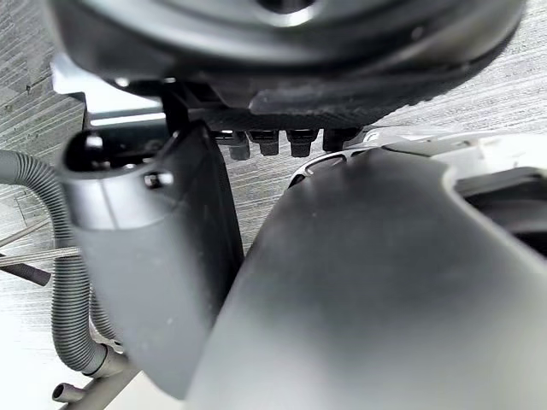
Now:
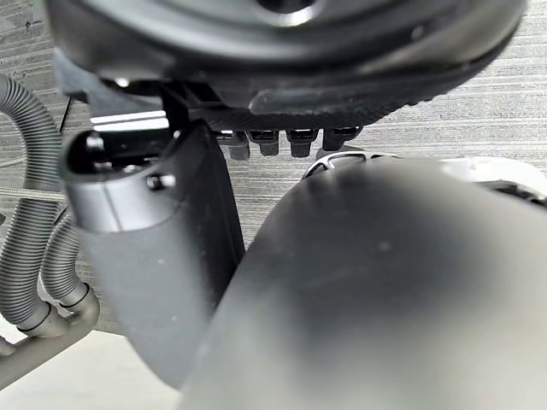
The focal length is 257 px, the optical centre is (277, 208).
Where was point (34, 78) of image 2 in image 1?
[46, 136]
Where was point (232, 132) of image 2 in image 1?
on the gripper
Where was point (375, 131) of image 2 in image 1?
hidden
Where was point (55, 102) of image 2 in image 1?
hidden
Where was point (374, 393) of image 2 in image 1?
out of view
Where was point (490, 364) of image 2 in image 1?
out of view
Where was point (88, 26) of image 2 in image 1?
on the gripper
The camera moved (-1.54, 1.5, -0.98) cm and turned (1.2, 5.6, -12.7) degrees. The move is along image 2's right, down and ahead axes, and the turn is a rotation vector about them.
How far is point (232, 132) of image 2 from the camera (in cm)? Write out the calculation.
Match in image 1: it moves with the camera, so can't triangulate
Depth ≈ 10.5 cm
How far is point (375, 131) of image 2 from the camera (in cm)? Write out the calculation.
Match in image 1: hidden, so can't triangulate
Depth ≈ 60.8 cm
